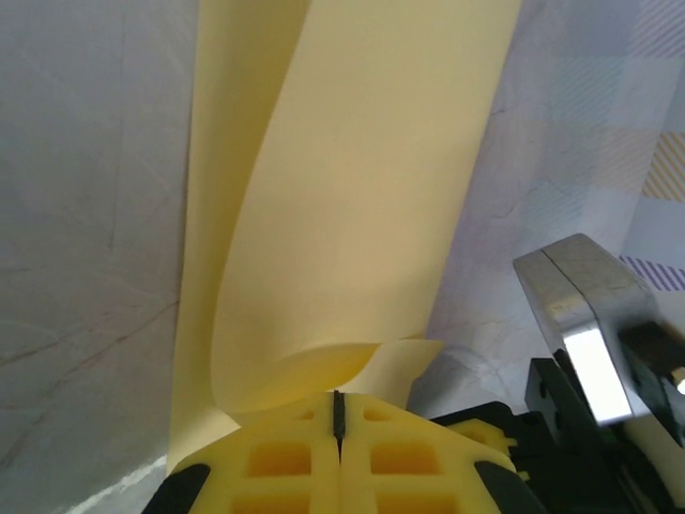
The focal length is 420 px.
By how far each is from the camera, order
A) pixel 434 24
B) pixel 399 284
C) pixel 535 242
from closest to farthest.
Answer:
pixel 434 24
pixel 399 284
pixel 535 242

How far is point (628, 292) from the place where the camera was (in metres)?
0.098

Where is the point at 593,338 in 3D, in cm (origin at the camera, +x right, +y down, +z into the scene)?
(6.2, 1.9, 10.1)

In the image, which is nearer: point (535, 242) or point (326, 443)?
point (326, 443)

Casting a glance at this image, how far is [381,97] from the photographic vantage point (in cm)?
10.3

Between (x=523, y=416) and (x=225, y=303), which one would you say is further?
(x=523, y=416)

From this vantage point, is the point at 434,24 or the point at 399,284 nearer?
the point at 434,24

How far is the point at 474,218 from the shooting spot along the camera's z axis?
17.0 cm

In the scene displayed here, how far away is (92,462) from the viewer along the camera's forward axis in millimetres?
76

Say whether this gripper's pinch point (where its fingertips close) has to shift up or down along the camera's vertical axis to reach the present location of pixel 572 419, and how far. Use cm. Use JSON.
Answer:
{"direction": "down", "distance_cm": 1.9}

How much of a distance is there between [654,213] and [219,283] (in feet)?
2.194

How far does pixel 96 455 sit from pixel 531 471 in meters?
0.120

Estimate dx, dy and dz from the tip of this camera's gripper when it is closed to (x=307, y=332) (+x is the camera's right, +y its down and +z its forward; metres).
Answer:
(-0.008, -0.016, 0.018)

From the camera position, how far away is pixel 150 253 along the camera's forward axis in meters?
0.072

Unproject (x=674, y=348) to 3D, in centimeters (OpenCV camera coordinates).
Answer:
(7.5, 2.0, 9.2)

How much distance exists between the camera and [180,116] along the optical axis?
0.069 m

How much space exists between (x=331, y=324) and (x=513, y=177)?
0.120 meters

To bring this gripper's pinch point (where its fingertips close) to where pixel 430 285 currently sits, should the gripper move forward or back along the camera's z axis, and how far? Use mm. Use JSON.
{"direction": "forward", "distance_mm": 60}

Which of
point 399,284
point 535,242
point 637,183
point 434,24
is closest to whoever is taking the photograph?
point 434,24

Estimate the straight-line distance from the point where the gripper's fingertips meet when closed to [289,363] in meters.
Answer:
0.022

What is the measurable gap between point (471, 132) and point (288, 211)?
0.260 feet

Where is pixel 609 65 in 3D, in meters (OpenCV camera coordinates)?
(0.165, -0.116, 0.251)

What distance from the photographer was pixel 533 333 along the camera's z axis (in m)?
0.309

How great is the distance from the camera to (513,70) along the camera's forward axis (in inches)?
6.11

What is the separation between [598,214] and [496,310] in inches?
8.18

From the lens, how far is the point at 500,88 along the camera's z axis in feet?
0.499

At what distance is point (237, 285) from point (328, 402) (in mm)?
30
